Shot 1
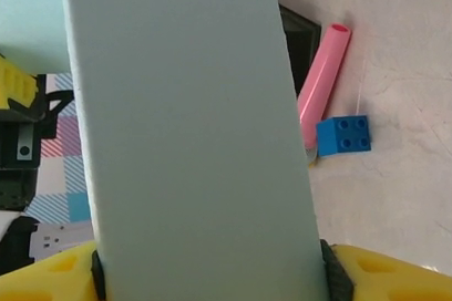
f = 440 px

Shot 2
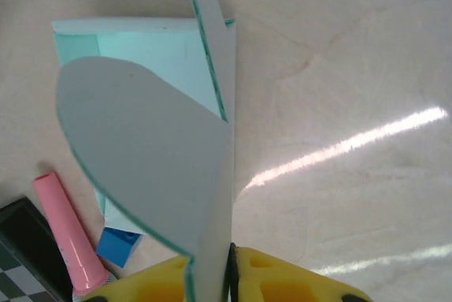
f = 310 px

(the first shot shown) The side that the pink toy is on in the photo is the right.
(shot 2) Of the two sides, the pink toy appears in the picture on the left.
